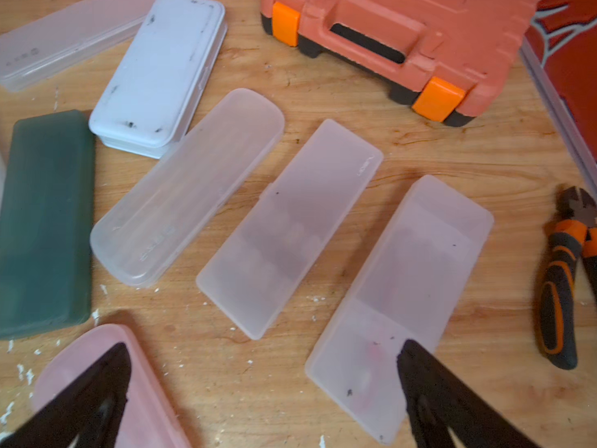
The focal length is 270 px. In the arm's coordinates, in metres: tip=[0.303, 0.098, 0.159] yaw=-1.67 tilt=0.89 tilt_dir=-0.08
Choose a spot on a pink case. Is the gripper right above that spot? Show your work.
Pink case: pixel (150, 431)
Where the gripper would land: (273, 343)
Offset right in the picture ≈ -0.090 m
Offset up in the picture ≈ -0.055 m
Picture right, in the arm's axes = (cos(yaw), sin(yaw)) = (cos(-1.67), sin(-1.67)) = (-0.099, -0.995)
Picture up, in the arm's axes = (-sin(yaw), cos(yaw)) = (0.995, -0.099)
Move = offset right × picture right + offset up × picture up = -0.090 × (-0.099, -0.995) + (-0.055) × (0.995, -0.099) = (-0.046, 0.095) m
Goal = tip + move = (0.303, 0.098) + (-0.046, 0.095) = (0.257, 0.193) m
Distance to move = √((-0.046)² + 0.095²) = 0.106 m
Lined up (within 0.02 m)? 0.106 ≥ 0.02, so no
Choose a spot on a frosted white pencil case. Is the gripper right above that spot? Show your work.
Frosted white pencil case: pixel (145, 108)
Where the gripper would land: (273, 343)
Offset right in the picture ≈ -0.131 m
Offset up in the picture ≈ 0.205 m
Picture right, in the arm's axes = (cos(yaw), sin(yaw)) = (cos(-1.67), sin(-1.67)) = (-0.099, -0.995)
Picture up, in the arm's axes = (-sin(yaw), cos(yaw)) = (0.995, -0.099)
Move = offset right × picture right + offset up × picture up = -0.131 × (-0.099, -0.995) + 0.205 × (0.995, -0.099) = (0.217, 0.110) m
Goal = tip + move = (0.303, 0.098) + (0.217, 0.110) = (0.520, 0.208) m
Distance to move = √(0.217² + 0.110²) = 0.243 m
Lined up (within 0.02 m)? 0.243 ≥ 0.02, so no
